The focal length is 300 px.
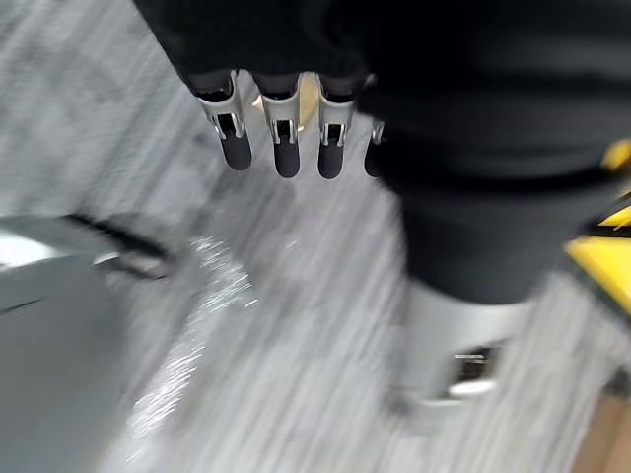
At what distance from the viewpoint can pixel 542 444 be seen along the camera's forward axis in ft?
2.91

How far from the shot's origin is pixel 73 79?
0.57m

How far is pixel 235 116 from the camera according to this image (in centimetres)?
12.7

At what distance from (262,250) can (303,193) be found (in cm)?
15.8

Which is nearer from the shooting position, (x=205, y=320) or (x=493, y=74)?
(x=493, y=74)

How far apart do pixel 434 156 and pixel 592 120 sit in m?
0.04

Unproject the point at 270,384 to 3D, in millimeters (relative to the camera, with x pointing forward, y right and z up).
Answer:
(682, -122, -318)

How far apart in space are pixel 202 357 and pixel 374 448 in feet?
1.60

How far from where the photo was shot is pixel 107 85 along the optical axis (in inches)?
22.97

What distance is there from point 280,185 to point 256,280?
21.8 cm

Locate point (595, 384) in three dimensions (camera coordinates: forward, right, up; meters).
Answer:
(0.935, 0.857, -0.439)

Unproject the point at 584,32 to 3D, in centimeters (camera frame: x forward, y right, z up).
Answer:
(6.4, 5.7, 4.7)

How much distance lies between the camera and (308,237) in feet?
2.25

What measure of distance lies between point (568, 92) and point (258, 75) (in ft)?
0.27

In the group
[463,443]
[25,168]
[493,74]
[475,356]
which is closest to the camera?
[493,74]

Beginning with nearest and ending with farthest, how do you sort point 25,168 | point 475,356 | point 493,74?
point 493,74, point 475,356, point 25,168

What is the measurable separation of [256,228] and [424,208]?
0.57 m

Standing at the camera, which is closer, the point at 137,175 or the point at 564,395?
the point at 137,175

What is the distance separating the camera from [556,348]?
2.903ft

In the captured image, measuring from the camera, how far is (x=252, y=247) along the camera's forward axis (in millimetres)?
654

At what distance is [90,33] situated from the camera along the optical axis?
0.58 m

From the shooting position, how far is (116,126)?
1.926ft

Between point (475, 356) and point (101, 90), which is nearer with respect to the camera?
point (475, 356)
